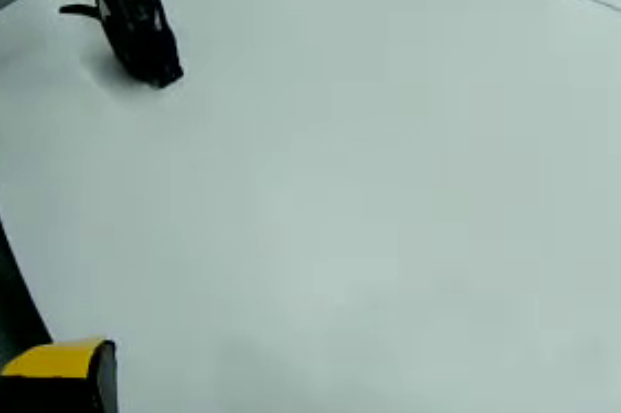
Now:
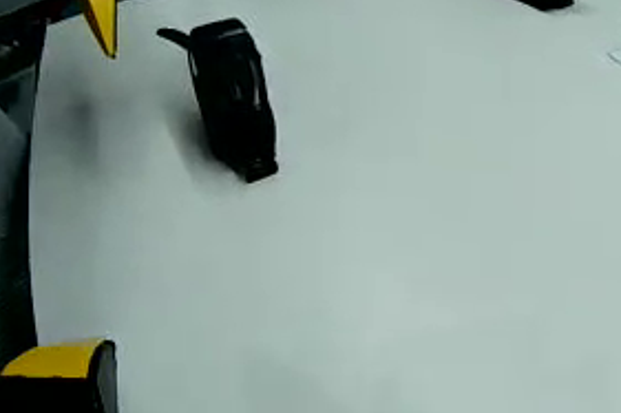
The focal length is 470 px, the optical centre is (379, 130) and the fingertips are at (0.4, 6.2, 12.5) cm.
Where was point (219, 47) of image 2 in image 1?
out of view
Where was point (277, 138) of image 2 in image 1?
[178, 49]
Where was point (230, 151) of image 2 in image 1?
[142, 66]
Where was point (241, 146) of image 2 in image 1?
[151, 59]
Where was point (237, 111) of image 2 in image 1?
[142, 30]
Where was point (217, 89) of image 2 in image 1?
[123, 20]
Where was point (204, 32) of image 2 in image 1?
out of view
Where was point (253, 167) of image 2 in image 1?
[163, 74]
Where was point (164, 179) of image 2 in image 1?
[87, 106]
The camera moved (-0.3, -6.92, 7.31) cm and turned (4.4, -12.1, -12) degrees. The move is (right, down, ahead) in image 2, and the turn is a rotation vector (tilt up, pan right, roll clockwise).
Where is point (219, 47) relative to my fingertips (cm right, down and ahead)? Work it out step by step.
Same point in image 1: out of view, so can't triangulate
Depth ≈ 28.9 cm
Right of the camera ≈ -10.4 cm
Down from the camera ≈ -5.4 cm
Offset = (right, down, depth) - fingertips = (-10.4, -5.4, 28.9) - (0.4, 6.2, 12.5) = (-10.8, -11.6, 16.4) cm
Between the fingers? no
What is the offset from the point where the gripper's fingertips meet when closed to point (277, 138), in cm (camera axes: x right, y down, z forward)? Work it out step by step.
Same point in image 1: (178, 49)
Lens distortion: too large to triangulate
Depth ≈ 34.7 cm
Right of the camera ≈ -7.7 cm
Down from the camera ≈ 0.6 cm
Offset = (right, down, depth) - fingertips = (-7.7, 0.6, 34.7) - (0.4, 6.2, 12.5) = (-8.1, -5.6, 22.2) cm
Between the fingers? no
